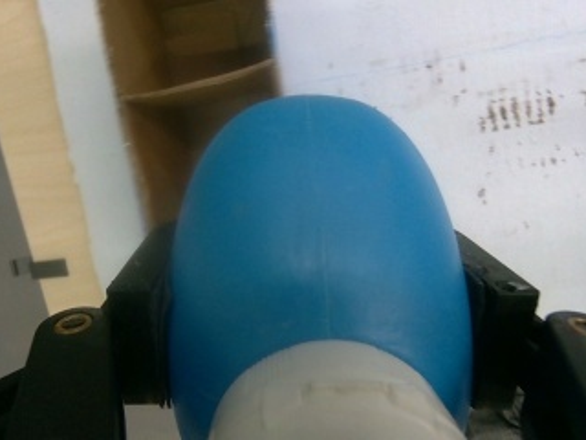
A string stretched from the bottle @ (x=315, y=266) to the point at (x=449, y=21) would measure 39.8 centimeters.
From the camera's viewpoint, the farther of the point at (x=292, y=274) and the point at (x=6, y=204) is the point at (x=6, y=204).
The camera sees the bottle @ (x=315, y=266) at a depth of 6.9 centimeters.
